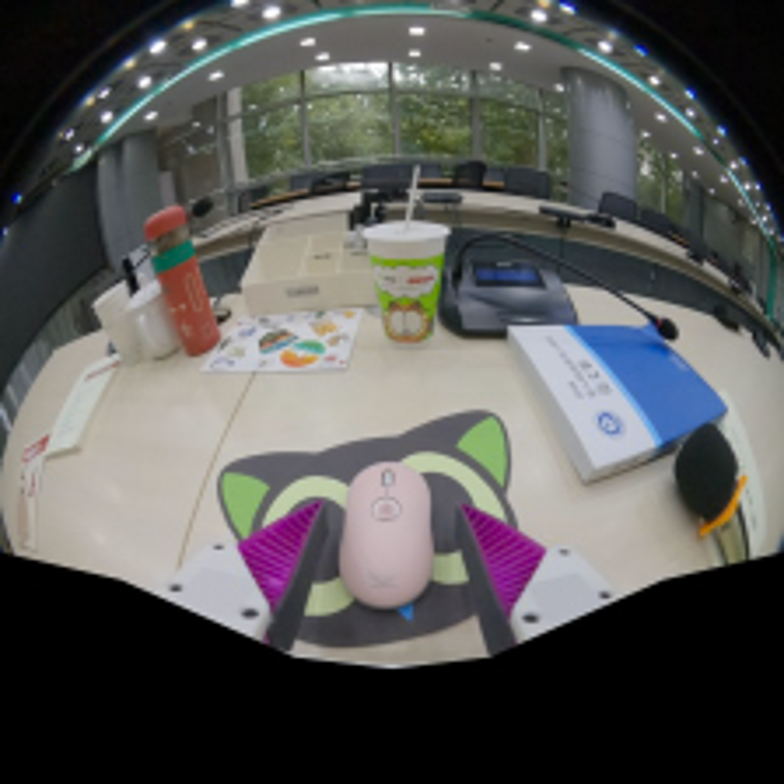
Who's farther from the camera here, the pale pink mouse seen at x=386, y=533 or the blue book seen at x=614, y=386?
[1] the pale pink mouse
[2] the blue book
2
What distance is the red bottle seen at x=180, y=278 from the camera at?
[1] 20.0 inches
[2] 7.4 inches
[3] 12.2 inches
3
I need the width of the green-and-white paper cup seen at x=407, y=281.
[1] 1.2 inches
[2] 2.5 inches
2
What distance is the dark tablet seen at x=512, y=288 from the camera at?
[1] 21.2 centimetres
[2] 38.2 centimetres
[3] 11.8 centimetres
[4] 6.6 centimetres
2
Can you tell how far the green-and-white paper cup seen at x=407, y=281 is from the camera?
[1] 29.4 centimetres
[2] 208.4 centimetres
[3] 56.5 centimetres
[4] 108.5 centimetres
1
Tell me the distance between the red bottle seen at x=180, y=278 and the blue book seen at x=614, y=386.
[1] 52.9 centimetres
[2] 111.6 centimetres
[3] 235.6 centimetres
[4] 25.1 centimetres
1
